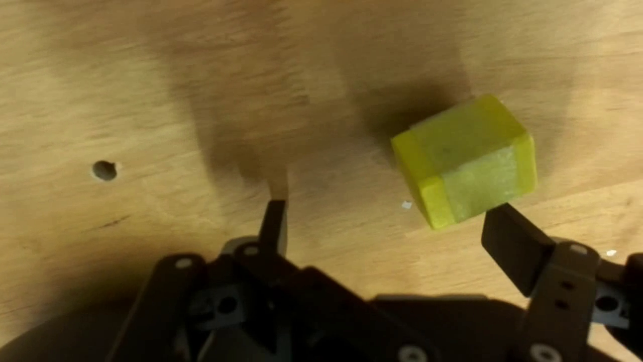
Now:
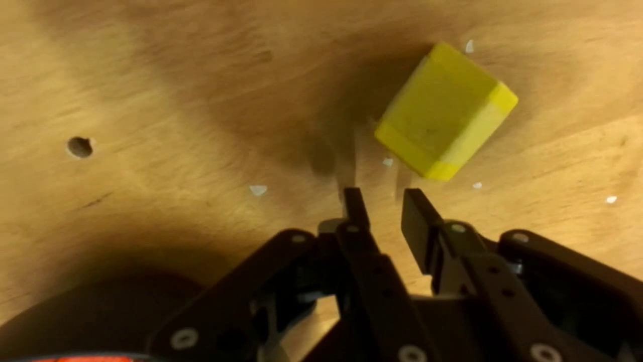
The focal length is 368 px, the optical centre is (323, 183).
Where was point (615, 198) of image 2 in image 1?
[614, 251]
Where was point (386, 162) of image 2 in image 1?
[404, 205]
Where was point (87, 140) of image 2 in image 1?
[113, 164]
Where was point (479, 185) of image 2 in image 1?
hidden
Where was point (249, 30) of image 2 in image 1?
[291, 74]
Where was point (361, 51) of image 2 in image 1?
[397, 102]
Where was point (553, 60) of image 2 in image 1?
[575, 124]
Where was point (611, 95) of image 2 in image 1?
[623, 160]
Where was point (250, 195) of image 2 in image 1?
hidden
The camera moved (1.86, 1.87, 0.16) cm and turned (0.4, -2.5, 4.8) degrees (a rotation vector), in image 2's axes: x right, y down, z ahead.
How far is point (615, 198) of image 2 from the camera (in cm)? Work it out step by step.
In image 1: (614, 251)
Lens distortion: small
Corrected for the turn = (614, 251) rotated by (-0.4, 2.5, -4.8) degrees = (646, 230)
Disparity in y = 230 - 198 = 32 px
Pixels from centre = 230 - 183 = 47 px
Depth = (focal length × move down - pixels from centre × move ahead) / disparity = (368 × 1.87 - 47 × 0.16) / 32 = (688.16 - 7.52) / 32 = 680.64 / 32 = 21.3 cm
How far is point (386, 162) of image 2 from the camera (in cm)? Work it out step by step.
In image 1: (404, 205)
Lens distortion: small
Corrected for the turn = (404, 205) rotated by (-0.4, 2.5, -4.8) degrees = (423, 200)
Disparity in y = 200 - 162 = 38 px
Pixels from centre = 200 - 183 = 17 px
Depth = (focal length × move down - pixels from centre × move ahead) / disparity = (368 × 1.87 - 17 × 0.16) / 38 = (688.16 - 2.72) / 38 = 685.44 / 38 = 18.0 cm
